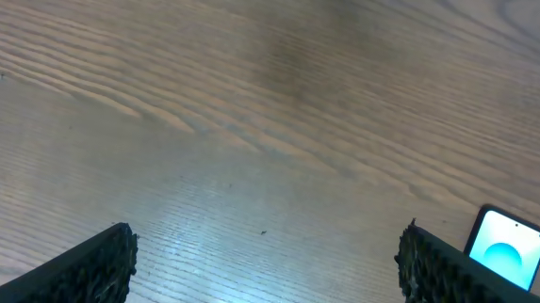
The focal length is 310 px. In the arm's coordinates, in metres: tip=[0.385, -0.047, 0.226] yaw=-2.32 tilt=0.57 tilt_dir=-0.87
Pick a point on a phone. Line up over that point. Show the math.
Phone: pixel (507, 243)
Going straight down, the gripper lands at: (252, 188)
Offset right in the image ≈ 0.272 m
Offset up in the image ≈ -0.057 m
Image right, in the arm's axes = (cos(yaw), sin(yaw)) = (cos(-2.32), sin(-2.32)) = (-0.681, -0.732)
Image up, in the arm's axes = (-sin(yaw), cos(yaw)) = (0.732, -0.681)
Move = offset right × image right + offset up × image up = 0.272 × (-0.681, -0.732) + (-0.057) × (0.732, -0.681) = (-0.227, -0.160) m
Target = tip + move = (0.385, -0.047) + (-0.227, -0.160) = (0.158, -0.207) m
Length of the move = √((-0.227)² + (-0.160)²) = 0.278 m
Lined up already (within 0.02 m)? 0.278 ≥ 0.02, so no
